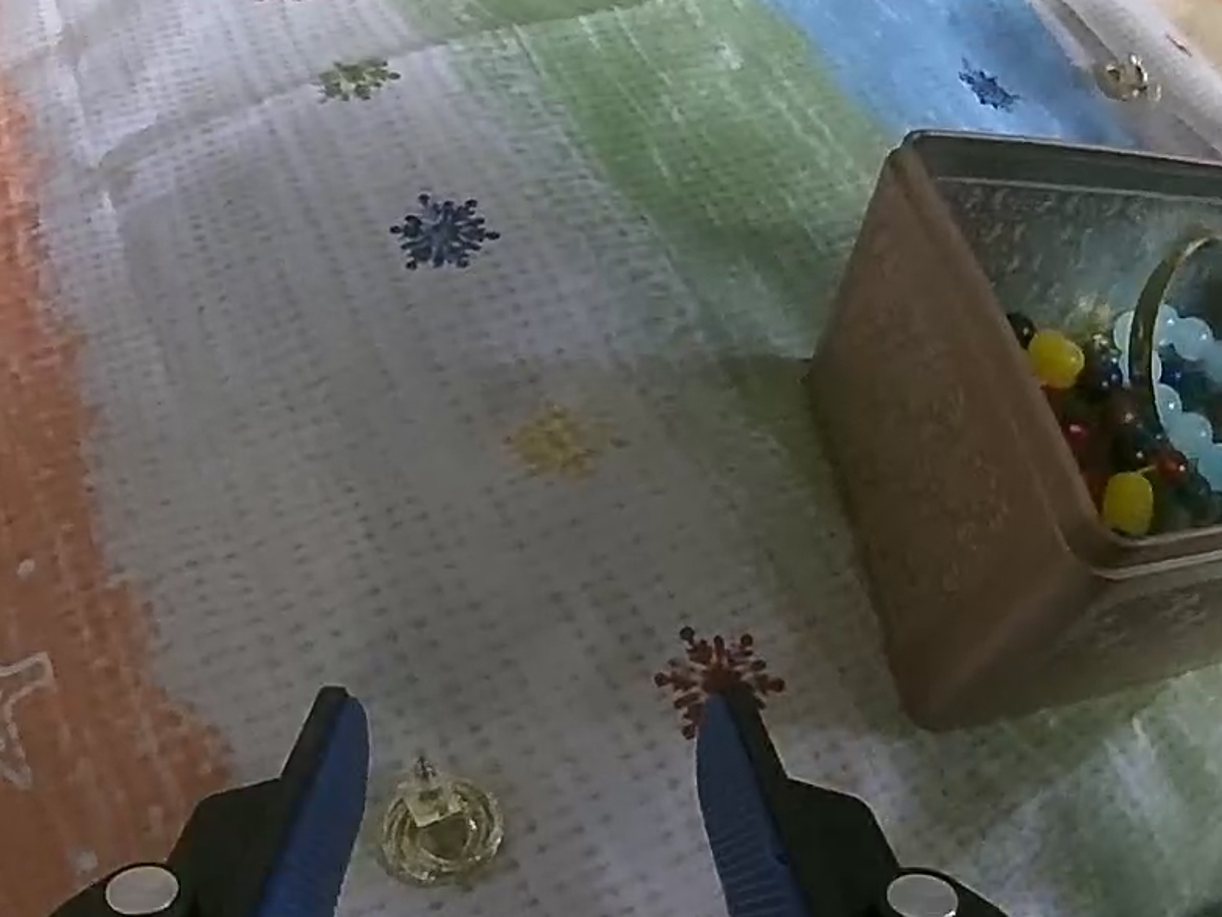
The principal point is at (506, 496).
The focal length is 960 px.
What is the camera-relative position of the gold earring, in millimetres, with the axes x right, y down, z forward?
-15, 59, 156

